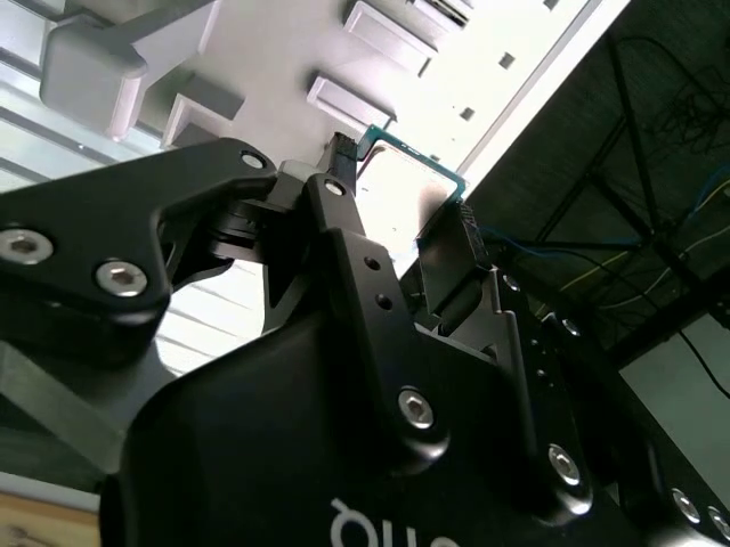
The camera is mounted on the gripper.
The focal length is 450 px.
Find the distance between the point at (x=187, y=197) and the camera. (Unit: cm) Depth: 9 cm.
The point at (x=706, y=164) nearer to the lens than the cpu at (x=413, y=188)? no
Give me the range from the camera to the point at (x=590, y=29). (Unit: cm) It's roughly 28 cm from the lens.
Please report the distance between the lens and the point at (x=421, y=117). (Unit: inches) Estimated at 12 in.
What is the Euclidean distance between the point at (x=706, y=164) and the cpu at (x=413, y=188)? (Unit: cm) Roughly 145 cm in a straight line.
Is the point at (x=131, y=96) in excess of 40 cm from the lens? no
